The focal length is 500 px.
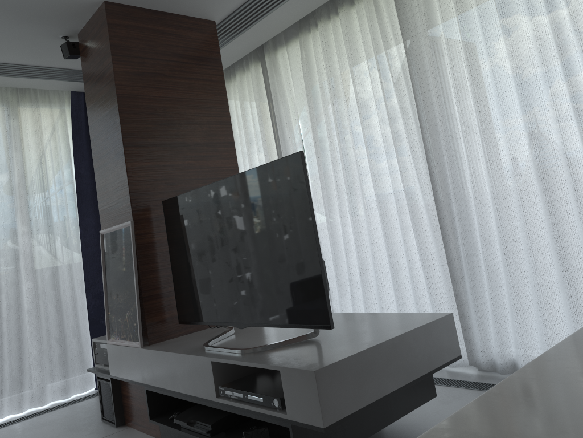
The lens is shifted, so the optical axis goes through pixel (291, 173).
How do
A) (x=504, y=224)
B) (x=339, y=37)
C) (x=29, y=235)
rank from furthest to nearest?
(x=29, y=235) > (x=339, y=37) > (x=504, y=224)

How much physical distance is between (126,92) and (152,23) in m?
0.53

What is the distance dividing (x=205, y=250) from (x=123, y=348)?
34.7 inches

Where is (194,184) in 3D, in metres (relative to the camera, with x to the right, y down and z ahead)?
(-0.62, 0.07, 3.19)

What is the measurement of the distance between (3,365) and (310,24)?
346cm

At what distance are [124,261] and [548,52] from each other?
2583 mm

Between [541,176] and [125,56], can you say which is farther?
[125,56]

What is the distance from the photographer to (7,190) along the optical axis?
401cm

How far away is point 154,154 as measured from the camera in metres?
3.05

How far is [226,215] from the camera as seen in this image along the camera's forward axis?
243 centimetres

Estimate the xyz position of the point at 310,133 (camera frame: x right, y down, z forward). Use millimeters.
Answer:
(145, -319, 3933)

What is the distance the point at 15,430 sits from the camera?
3395 mm

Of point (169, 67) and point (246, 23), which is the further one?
point (246, 23)

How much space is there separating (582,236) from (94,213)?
12.2ft

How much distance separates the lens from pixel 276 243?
2.15 metres

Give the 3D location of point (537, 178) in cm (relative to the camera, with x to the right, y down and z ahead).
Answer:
(127, 2, 260)

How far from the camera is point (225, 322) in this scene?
247cm

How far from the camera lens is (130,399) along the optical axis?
3.02 meters

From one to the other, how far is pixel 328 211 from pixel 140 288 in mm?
1501

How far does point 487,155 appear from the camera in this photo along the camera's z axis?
2.77 meters

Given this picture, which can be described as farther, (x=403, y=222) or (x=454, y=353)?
(x=403, y=222)

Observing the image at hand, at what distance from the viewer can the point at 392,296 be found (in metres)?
3.44

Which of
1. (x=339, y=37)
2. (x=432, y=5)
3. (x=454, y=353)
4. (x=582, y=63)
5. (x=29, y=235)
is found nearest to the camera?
(x=454, y=353)
